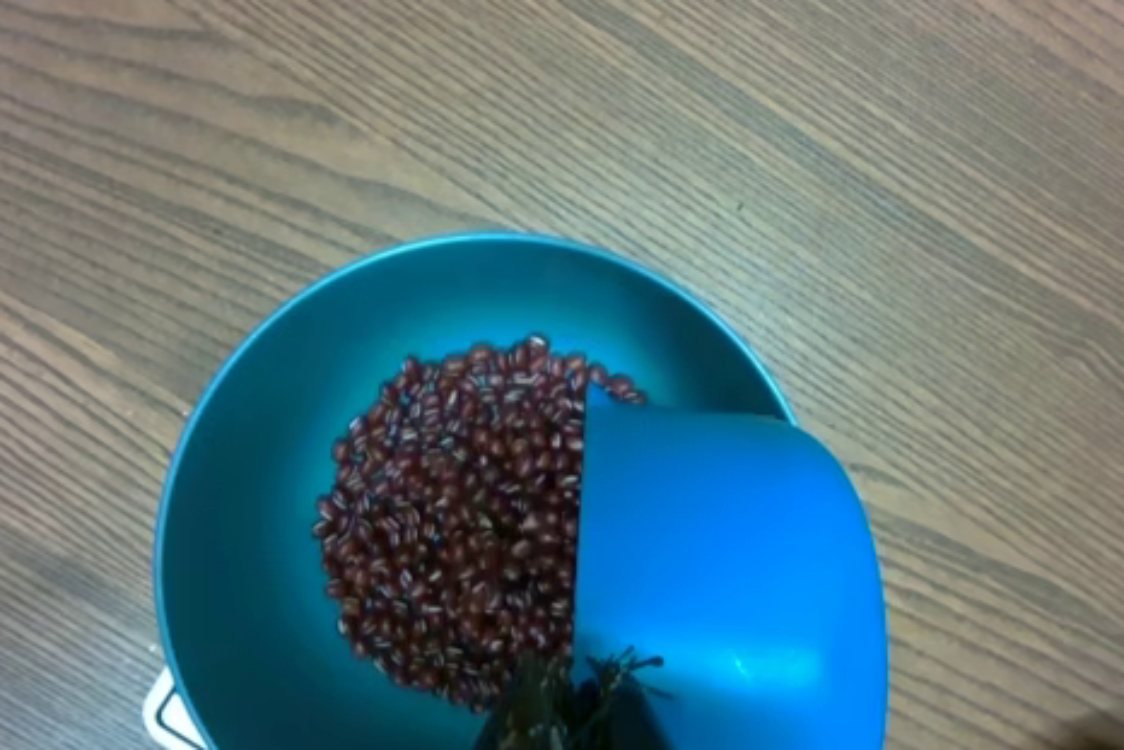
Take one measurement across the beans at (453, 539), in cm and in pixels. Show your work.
Physical size ~ 11.3 cm
Endpoints: (410, 687), (509, 349)
Apparent size = sqrt((509 - 410)**2 + (687 - 349)**2) = 352 px
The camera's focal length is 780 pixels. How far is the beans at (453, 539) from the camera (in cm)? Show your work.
Depth = focal length * physical size / apparent size = 780 * 11.3 / 352 = 25.0 cm
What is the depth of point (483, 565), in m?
0.247
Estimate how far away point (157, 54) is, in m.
0.280
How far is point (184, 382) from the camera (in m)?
0.284
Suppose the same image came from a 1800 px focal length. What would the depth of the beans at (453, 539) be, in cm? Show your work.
Depth = focal length * physical size / apparent size = 1800 * 11.3 / 352 = 57.8 cm
